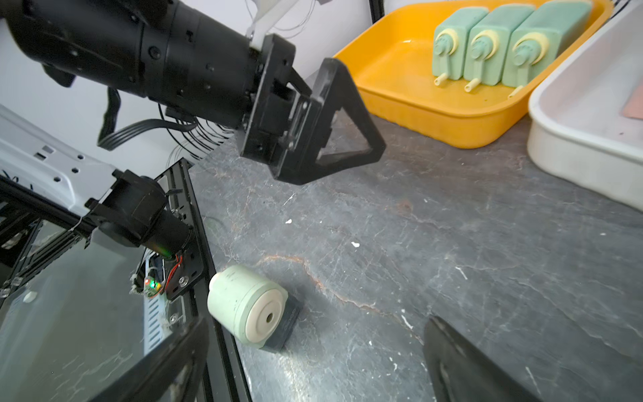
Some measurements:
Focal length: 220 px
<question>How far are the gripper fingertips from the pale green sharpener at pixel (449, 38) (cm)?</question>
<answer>Around 43.1 cm, I'd say.</answer>
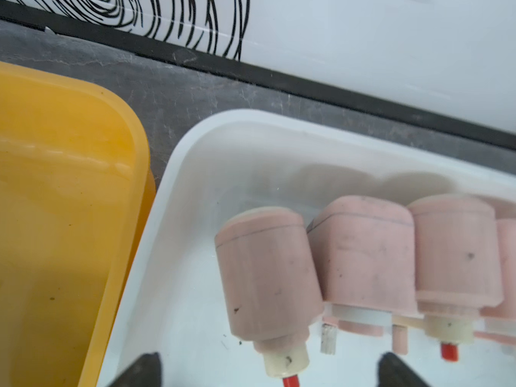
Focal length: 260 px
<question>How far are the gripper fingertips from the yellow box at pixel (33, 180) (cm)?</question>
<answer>Around 23.4 cm, I'd say.</answer>
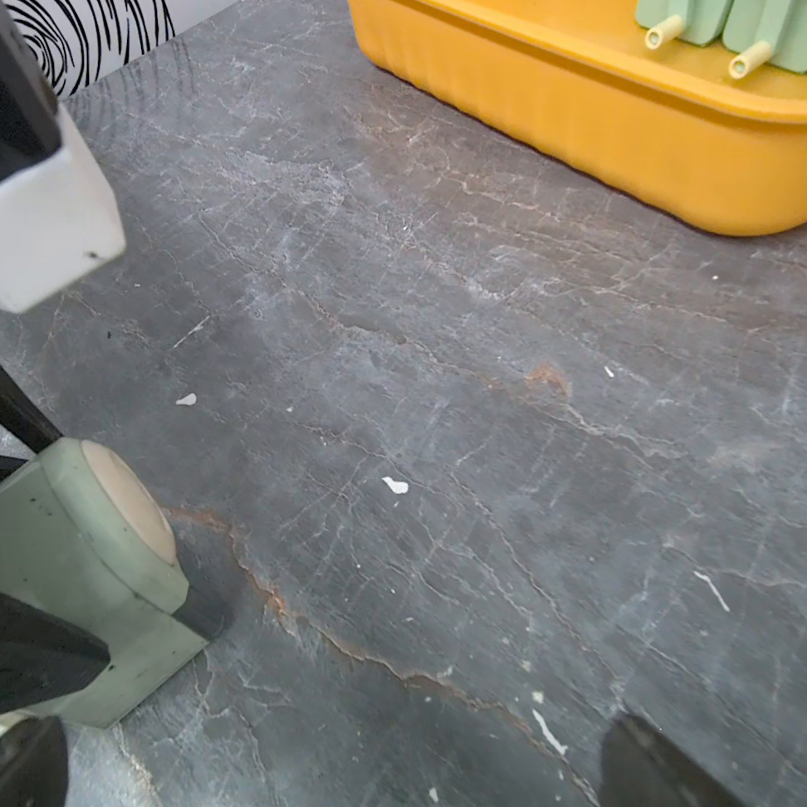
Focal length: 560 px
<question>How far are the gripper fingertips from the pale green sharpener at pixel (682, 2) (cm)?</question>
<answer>Around 40.9 cm, I'd say.</answer>
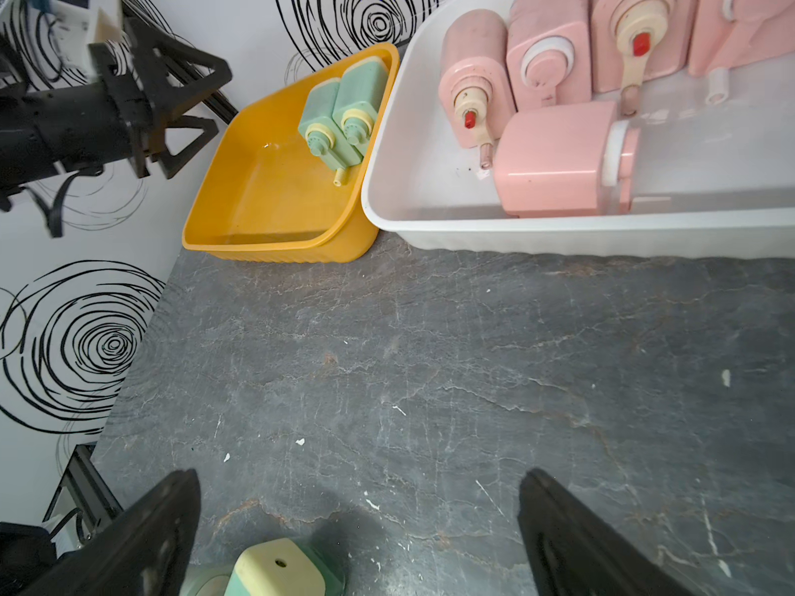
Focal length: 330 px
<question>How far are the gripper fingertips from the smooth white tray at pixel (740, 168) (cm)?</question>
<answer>Around 29.9 cm, I'd say.</answer>
